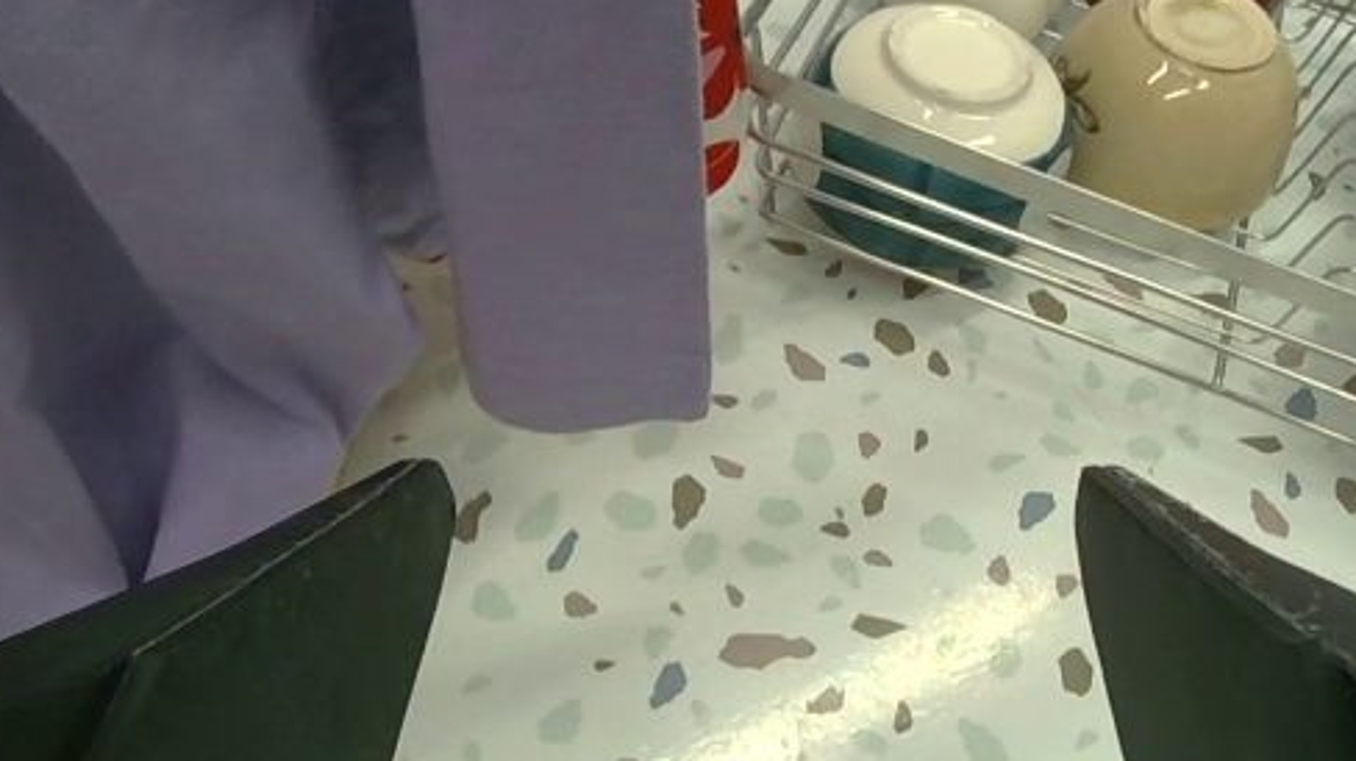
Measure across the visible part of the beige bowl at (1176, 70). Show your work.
Actual size: about 10.1 cm
Edges: (1059, 50), (1290, 139)
Size in the image = sqrt((1290 - 1059)^2 + (139 - 50)^2) = 248 px
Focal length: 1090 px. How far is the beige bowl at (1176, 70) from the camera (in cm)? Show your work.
Distance from the camera = focal length * actual size / size in the image = 1090 * 10.1 / 248 = 44.4 cm
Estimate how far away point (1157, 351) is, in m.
0.458
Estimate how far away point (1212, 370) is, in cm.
45.6
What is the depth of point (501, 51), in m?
0.184
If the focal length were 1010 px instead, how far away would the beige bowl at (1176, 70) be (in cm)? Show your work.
Distance from the camera = focal length * actual size / size in the image = 1010 * 10.1 / 248 = 41.1 cm
